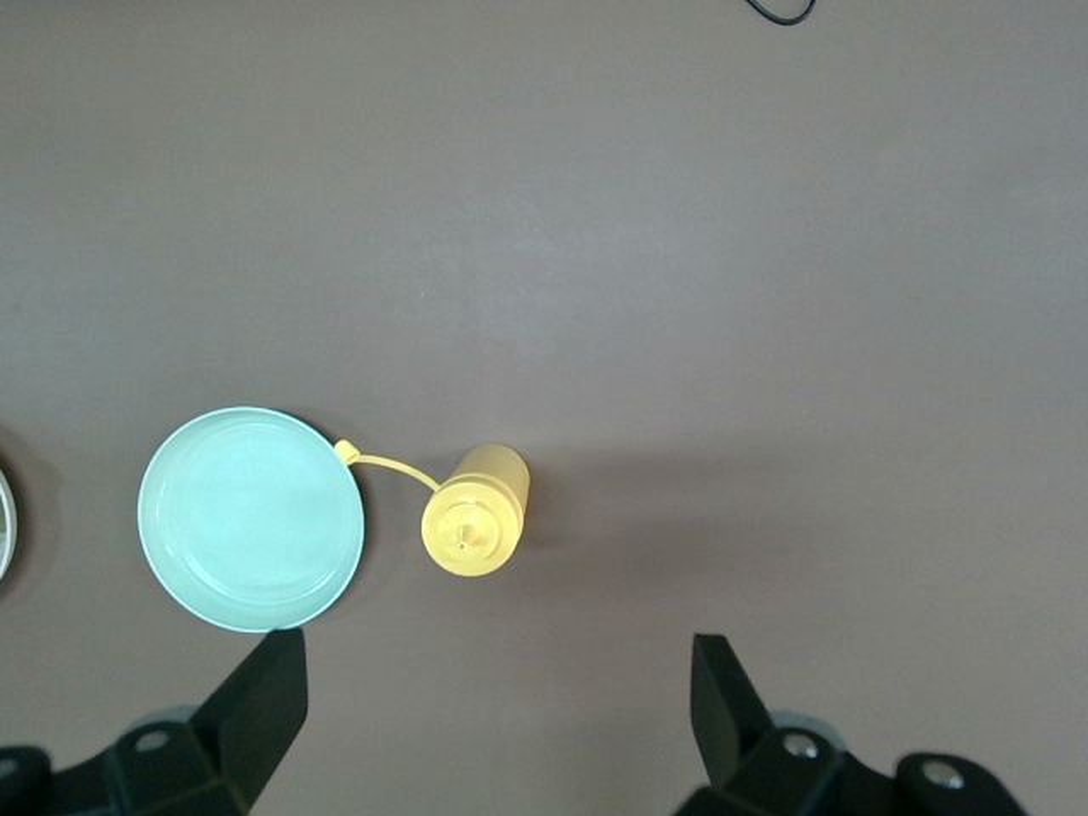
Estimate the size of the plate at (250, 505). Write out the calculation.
Real size ≈ 19.6 cm
Edge pixels: (138, 519), (362, 519)
Size in the image = 362 − 138 = 224 px
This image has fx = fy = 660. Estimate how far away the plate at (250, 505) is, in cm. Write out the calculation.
Distance from the camera = focal length × real size ÷ size in the image = 660 × 19.6 ÷ 224 = 57.8 cm
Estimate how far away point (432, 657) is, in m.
0.59
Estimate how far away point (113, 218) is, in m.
0.57
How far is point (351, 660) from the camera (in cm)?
59.7
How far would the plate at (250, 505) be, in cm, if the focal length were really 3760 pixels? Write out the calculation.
Distance from the camera = focal length × real size ÷ size in the image = 3760 × 19.6 ÷ 224 = 329.0 cm
